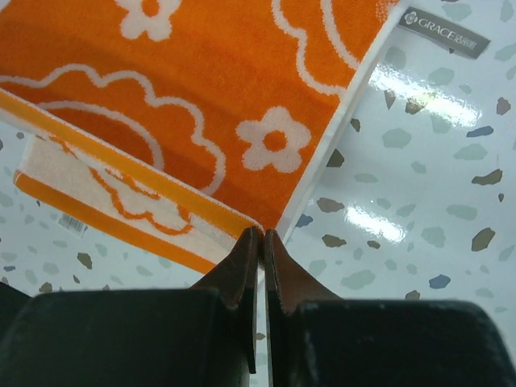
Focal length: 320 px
> The length of the grey brand tag at (x=427, y=24) is what (mm)?
55
> From the camera, how far is the grey brand tag at (x=427, y=24) (mm)?
202
